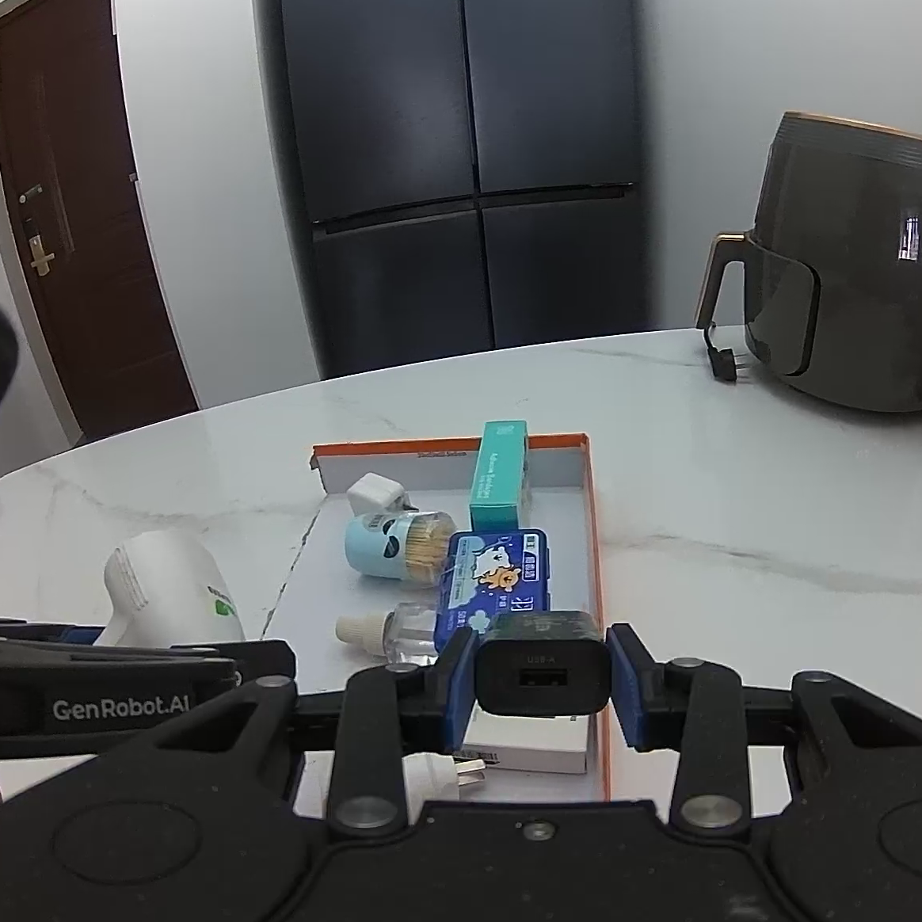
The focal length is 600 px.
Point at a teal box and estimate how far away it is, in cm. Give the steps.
Position in the image: (497, 503)
Opposite edges: (474, 476), (526, 476)
Apparent size = 526 - 474 = 52 px
Physical size ≈ 3.4 cm
Depth = focal length · physical size / apparent size = 600 · 3.4 / 52 = 39.2 cm
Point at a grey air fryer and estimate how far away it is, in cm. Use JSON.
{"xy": [858, 256], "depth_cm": 45.9}
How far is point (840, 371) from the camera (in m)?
0.522
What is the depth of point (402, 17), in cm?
97.0
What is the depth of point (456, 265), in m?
1.358
